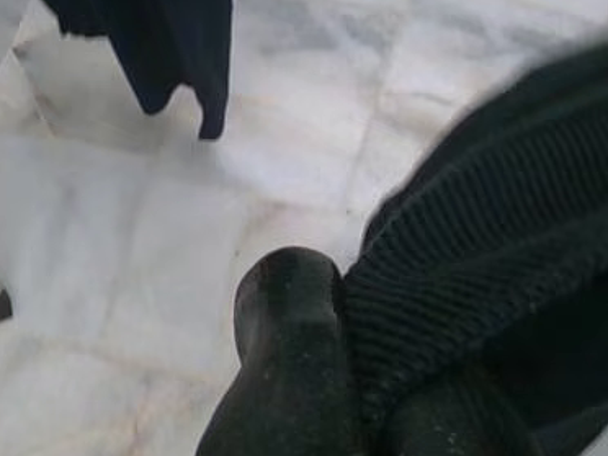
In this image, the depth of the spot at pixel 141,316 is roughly eighty centimetres.
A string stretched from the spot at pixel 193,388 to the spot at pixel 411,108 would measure forty-seven centimetres.
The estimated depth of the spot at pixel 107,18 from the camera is sixty-four centimetres.
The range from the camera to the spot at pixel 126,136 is ninety-two centimetres.
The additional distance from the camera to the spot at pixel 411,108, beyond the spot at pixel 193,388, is fifteen centimetres.
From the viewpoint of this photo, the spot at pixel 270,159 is eighty-nine centimetres away.
